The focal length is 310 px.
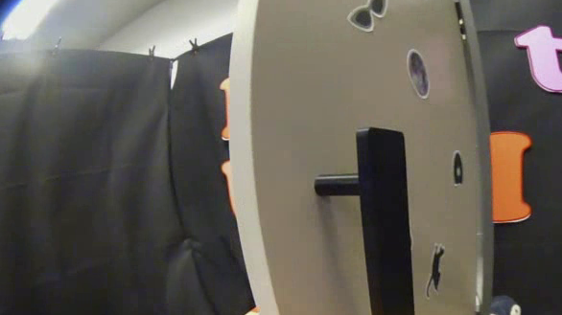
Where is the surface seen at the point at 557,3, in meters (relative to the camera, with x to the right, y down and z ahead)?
(0.820, -0.703, 0.643)

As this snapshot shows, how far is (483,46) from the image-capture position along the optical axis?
2.620 feet

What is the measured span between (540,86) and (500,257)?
24.90 inches

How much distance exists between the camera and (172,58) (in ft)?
4.728

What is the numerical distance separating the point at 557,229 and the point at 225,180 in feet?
3.768

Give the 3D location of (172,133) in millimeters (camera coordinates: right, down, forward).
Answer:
(-483, -135, 1325)

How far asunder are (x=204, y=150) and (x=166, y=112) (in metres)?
0.324

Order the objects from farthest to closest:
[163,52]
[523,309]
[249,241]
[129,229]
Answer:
1. [163,52]
2. [129,229]
3. [523,309]
4. [249,241]

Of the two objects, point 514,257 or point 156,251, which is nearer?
point 514,257

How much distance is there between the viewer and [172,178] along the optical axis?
1.288m

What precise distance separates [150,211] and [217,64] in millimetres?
712

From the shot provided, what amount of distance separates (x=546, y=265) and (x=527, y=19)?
94.2cm

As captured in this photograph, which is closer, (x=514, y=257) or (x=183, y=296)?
(x=514, y=257)

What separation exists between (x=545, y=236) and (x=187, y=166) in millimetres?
1318

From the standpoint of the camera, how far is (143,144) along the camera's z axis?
4.111ft

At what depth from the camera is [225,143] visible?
1.199 m

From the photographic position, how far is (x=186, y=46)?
4.662ft

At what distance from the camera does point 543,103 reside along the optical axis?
684 mm

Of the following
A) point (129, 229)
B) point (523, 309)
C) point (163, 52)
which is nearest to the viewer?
point (523, 309)

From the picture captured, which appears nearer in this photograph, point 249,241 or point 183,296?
point 249,241

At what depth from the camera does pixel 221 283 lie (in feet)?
3.859

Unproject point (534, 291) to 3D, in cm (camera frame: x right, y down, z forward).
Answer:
(74.1, 45.0, 62.8)

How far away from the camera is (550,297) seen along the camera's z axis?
0.590 meters
